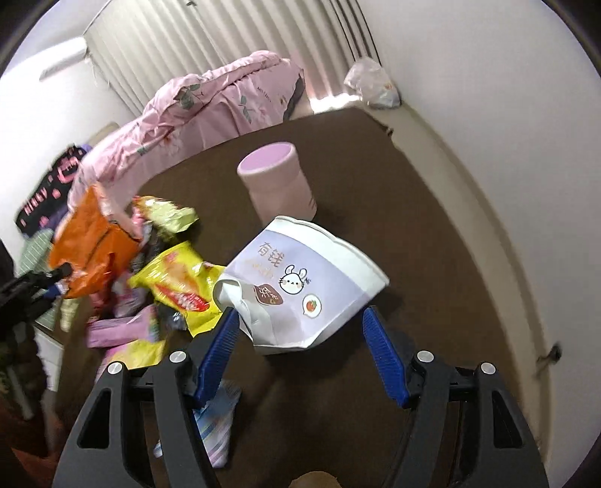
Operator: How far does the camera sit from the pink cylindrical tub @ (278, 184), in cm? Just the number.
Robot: 17.1
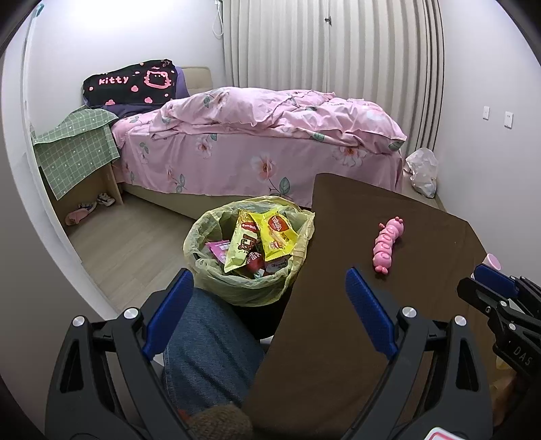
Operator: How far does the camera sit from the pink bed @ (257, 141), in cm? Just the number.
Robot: 72.7
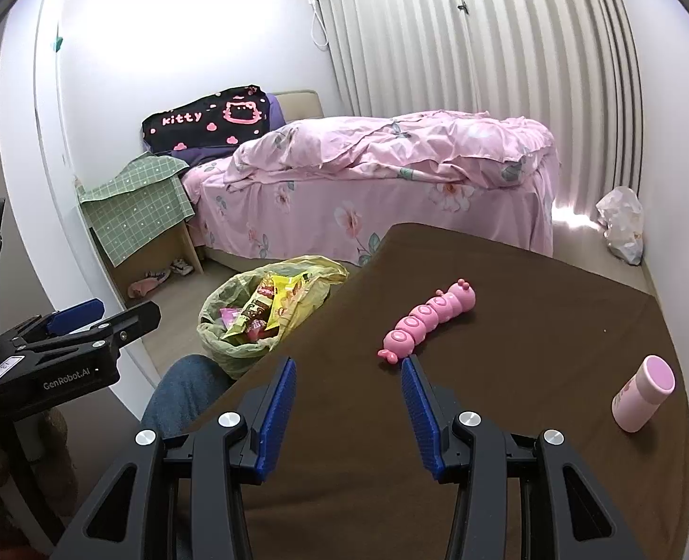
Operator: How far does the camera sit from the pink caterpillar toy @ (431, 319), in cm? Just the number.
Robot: 30.5
